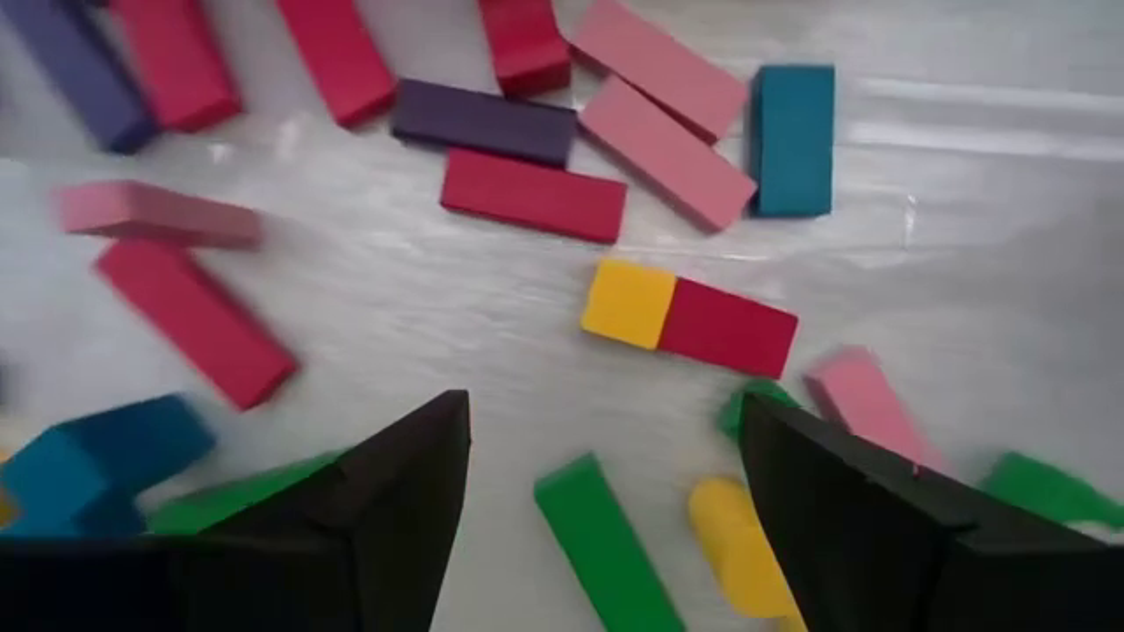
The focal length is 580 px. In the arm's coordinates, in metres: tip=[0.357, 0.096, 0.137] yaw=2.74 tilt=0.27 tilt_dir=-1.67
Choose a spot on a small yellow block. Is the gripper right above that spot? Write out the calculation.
Small yellow block: at (634, 288)
Spot straight below the gripper: (611, 335)
Offset right in the picture ~ 0.010 m
Offset up in the picture ~ 0.018 m
Picture right, in the arm's axes = (cos(yaw), sin(yaw)) = (cos(2.74), sin(2.74)) = (-0.920, 0.391)
Picture up, in the arm's axes = (-sin(yaw), cos(yaw)) = (-0.391, -0.920)
Move = offset right * picture right + offset up * picture up = 0.010 * (-0.920, 0.391) + 0.018 * (-0.391, -0.920) = (-0.016, -0.013) m
New position = tip + move = (0.357, 0.096) + (-0.016, -0.013) = (0.341, 0.083) m
Distance to move = sqrt((-0.016)**2 + (-0.013)**2) = 0.021 m
Lined up (within 0.02 m)? 0.021 >= 0.02, so no
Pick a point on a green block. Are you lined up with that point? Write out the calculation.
Green block: at (575, 499)
Spot straight below the gripper: (611, 335)
Offset right in the picture ~ -0.014 m
Offset up in the picture ~ -0.072 m
Picture right, in the arm's axes = (cos(yaw), sin(yaw)) = (cos(2.74), sin(2.74)) = (-0.920, 0.391)
Picture up, in the arm's axes = (-sin(yaw), cos(yaw)) = (-0.391, -0.920)
Move = offset right * picture right + offset up * picture up = -0.014 * (-0.920, 0.391) + (-0.072) * (-0.391, -0.920) = (0.041, 0.061) m
New position = tip + move = (0.357, 0.096) + (0.041, 0.061) = (0.398, 0.157) m
Distance to move = sqrt(0.041**2 + 0.061**2) = 0.073 m
Lined up (within 0.02 m)? 0.073 >= 0.02, so no
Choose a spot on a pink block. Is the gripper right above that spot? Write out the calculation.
Pink block: at (699, 183)
Spot straight below the gripper: (611, 335)
Offset right in the picture ~ 0.035 m
Offset up in the picture ~ 0.061 m
Picture right, in the arm's axes = (cos(yaw), sin(yaw)) = (cos(2.74), sin(2.74)) = (-0.920, 0.391)
Picture up, in the arm's axes = (-sin(yaw), cos(yaw)) = (-0.391, -0.920)
Move = offset right * picture right + offset up * picture up = 0.035 * (-0.920, 0.391) + 0.061 * (-0.391, -0.920) = (-0.056, -0.042) m
New position = tip + move = (0.357, 0.096) + (-0.056, -0.042) = (0.301, 0.054) m
Distance to move = sqrt((-0.056)**2 + (-0.042)**2) = 0.070 m
Lined up (within 0.02 m)? 0.070 >= 0.02, so no
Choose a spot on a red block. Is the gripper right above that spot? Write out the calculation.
Red block: at (513, 192)
Spot straight below the gripper: (611, 335)
Offset right in the picture ~ -0.040 m
Offset up in the picture ~ 0.057 m
Picture right, in the arm's axes = (cos(yaw), sin(yaw)) = (cos(2.74), sin(2.74)) = (-0.920, 0.391)
Picture up, in the arm's axes = (-sin(yaw), cos(yaw)) = (-0.391, -0.920)
Move = offset right * picture right + offset up * picture up = -0.040 * (-0.920, 0.391) + 0.057 * (-0.391, -0.920) = (0.015, -0.068) m
New position = tip + move = (0.357, 0.096) + (0.015, -0.068) = (0.372, 0.028) m
Distance to move = sqrt(0.015**2 + (-0.068)**2) = 0.070 m
Lined up (within 0.02 m)? 0.070 >= 0.02, so no
